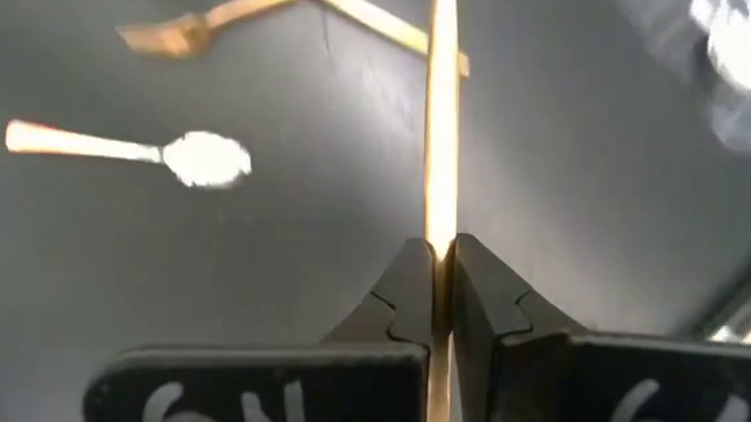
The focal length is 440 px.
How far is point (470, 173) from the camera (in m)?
0.343
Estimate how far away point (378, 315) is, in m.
0.068
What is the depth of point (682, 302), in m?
0.357
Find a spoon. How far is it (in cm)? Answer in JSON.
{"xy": [205, 158], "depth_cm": 32.1}
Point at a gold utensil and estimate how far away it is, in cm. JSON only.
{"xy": [176, 39], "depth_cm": 32.1}
